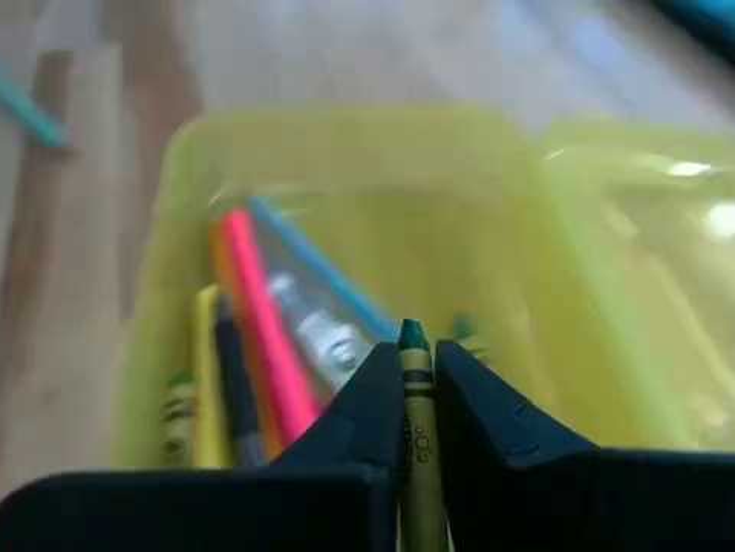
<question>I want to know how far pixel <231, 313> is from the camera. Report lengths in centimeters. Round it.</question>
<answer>17 cm</answer>
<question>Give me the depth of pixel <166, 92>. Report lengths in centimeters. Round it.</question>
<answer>27 cm</answer>
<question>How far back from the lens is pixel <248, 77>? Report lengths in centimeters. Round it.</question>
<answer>28 cm</answer>
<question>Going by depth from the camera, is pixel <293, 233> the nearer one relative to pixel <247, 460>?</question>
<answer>nope</answer>
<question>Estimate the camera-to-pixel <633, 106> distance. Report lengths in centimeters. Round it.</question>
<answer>29 cm</answer>
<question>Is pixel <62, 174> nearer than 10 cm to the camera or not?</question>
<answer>nope</answer>
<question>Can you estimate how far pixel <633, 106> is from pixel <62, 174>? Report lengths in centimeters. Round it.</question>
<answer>31 cm</answer>
